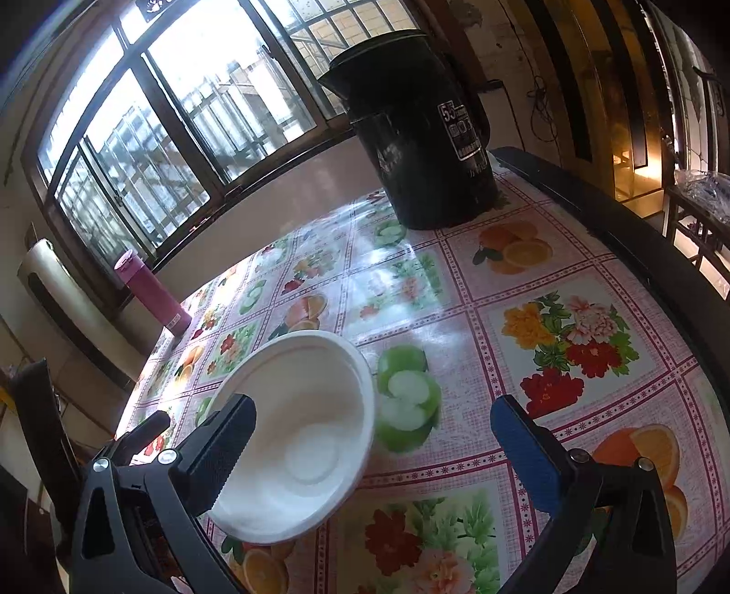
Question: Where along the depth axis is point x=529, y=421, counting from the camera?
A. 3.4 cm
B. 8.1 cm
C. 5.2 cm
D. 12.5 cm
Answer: B

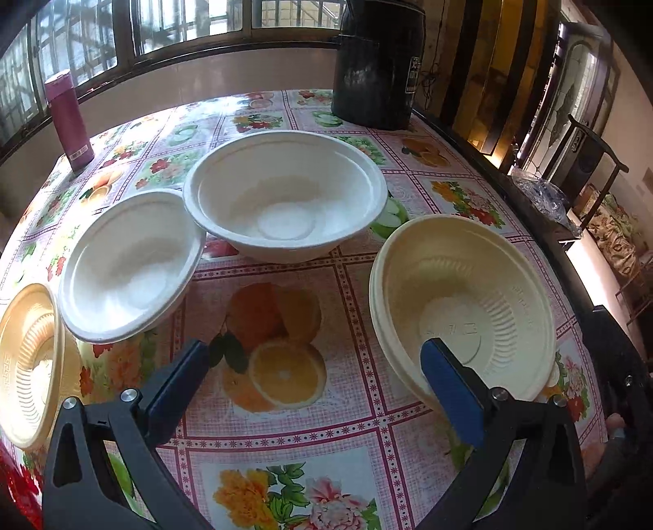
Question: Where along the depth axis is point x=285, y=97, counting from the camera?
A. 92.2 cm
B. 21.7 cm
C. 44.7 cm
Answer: C

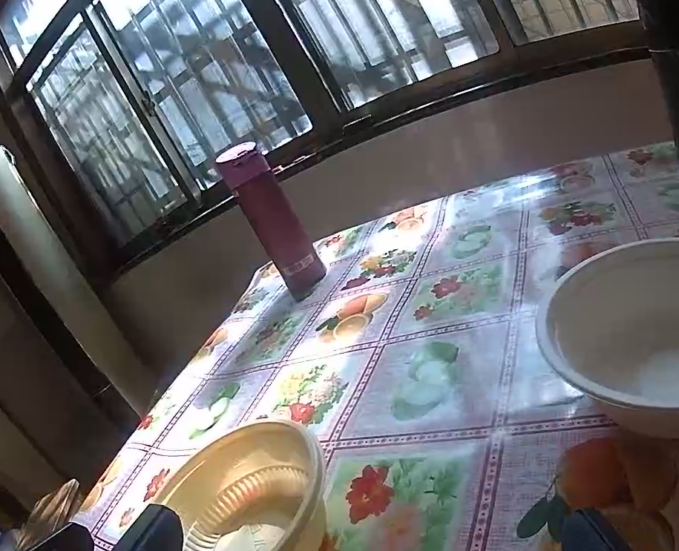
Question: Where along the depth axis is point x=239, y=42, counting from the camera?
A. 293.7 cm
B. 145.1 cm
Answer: B

